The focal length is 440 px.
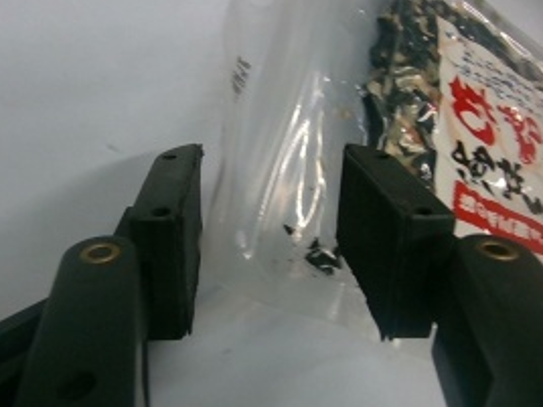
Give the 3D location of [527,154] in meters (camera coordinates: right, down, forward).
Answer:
(0.096, -0.018, 0.170)

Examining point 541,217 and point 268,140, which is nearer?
point 268,140

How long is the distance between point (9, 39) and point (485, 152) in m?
0.149

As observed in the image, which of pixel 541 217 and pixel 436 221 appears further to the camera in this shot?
pixel 541 217

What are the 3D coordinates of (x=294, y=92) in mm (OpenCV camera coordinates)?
(6, -32, 127)

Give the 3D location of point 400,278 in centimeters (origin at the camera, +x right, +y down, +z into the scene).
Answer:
(2.2, 1.3, 7.9)

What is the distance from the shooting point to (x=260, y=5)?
140 mm

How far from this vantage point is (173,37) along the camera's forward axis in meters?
0.126

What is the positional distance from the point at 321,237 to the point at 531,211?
0.090 m

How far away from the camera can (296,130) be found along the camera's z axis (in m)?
0.122

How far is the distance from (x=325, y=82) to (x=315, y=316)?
0.069 meters

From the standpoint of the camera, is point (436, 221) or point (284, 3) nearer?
point (436, 221)

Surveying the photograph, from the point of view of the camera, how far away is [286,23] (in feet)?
0.454

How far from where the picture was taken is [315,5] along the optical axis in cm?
14.5

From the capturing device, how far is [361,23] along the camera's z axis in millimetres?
152

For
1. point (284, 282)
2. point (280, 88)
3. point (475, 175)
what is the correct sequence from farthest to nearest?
point (475, 175) > point (280, 88) > point (284, 282)

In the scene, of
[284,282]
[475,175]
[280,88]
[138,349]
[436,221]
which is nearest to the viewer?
[138,349]

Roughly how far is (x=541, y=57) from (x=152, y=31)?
0.194m

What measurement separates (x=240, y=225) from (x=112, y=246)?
0.132 feet

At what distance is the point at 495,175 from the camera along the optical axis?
0.507ft

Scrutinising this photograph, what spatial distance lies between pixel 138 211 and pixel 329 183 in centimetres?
6.0

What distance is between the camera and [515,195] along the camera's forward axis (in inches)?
6.15

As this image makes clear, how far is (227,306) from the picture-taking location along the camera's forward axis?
4.14 inches
